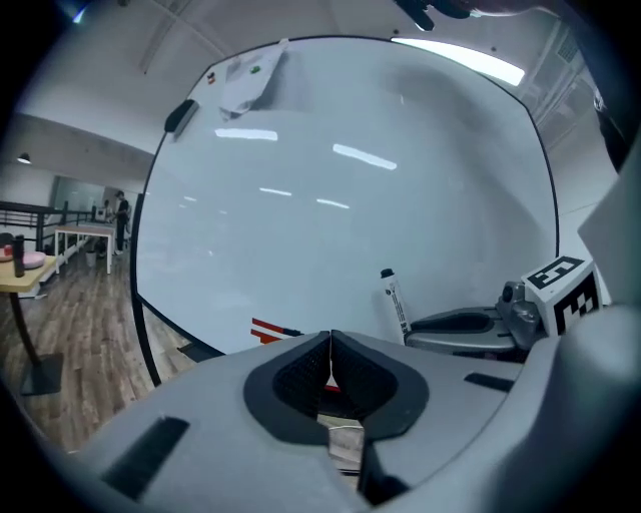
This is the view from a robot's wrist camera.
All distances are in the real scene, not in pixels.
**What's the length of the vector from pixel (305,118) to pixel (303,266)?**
256 millimeters.

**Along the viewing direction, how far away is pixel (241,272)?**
227 millimeters.

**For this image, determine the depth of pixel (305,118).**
210 millimeters.

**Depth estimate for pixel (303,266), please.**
215 millimeters.

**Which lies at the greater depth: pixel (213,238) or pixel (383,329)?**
Pixel (213,238).

